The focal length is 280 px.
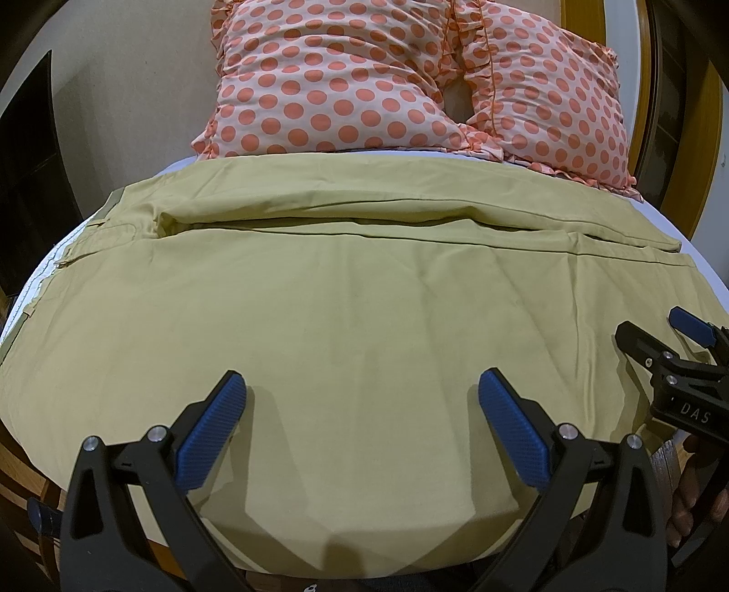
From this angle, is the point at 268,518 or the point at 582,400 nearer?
the point at 268,518

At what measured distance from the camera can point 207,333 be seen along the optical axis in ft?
0.428

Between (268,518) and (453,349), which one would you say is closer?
(268,518)

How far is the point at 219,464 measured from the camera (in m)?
0.085

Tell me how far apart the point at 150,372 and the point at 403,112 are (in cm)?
43.1

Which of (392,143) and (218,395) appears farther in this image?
(392,143)

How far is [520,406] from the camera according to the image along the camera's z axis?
0.077 meters

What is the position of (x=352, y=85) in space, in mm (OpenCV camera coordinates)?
(-19, -320, 334)

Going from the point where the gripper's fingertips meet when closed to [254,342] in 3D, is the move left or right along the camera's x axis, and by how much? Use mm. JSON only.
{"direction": "left", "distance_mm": 54}

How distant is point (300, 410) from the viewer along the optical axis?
10.5cm

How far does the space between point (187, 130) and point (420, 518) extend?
0.746 metres

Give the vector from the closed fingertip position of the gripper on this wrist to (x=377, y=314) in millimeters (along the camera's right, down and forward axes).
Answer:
(7, -26, 10)

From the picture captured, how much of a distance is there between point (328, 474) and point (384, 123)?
417 millimetres

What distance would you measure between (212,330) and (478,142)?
46.9cm

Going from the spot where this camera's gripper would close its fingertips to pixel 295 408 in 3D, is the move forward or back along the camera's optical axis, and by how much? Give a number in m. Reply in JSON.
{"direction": "back", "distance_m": 0.026}

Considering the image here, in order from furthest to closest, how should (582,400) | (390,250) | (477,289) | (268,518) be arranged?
(390,250), (477,289), (582,400), (268,518)

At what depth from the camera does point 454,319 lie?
138 mm

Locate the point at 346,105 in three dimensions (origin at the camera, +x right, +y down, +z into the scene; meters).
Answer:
(-0.028, -0.279, 0.336)

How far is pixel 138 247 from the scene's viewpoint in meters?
0.179

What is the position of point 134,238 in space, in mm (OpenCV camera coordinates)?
(-218, -56, 194)

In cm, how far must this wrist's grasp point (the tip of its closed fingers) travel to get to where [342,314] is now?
3.1

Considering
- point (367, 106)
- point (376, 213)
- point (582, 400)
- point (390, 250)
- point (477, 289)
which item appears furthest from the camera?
point (367, 106)

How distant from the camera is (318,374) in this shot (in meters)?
0.117

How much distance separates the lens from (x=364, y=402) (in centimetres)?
10.8

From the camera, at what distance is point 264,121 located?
32.7 centimetres

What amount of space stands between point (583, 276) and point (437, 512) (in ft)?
0.629

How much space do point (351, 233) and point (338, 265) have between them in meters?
0.037
